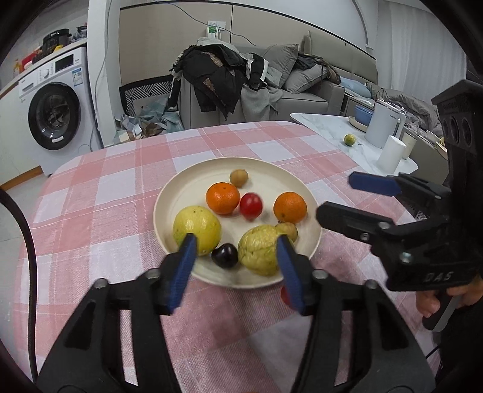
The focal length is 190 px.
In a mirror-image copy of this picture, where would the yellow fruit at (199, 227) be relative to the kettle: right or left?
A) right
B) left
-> A)
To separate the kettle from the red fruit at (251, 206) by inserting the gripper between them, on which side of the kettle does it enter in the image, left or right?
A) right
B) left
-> B)
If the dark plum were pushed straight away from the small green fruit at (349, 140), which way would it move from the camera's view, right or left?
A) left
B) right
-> A)
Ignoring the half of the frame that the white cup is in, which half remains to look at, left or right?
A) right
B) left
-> B)
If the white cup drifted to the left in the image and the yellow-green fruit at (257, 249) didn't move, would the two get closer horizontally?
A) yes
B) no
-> A)
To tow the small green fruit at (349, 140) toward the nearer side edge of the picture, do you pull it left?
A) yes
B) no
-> B)
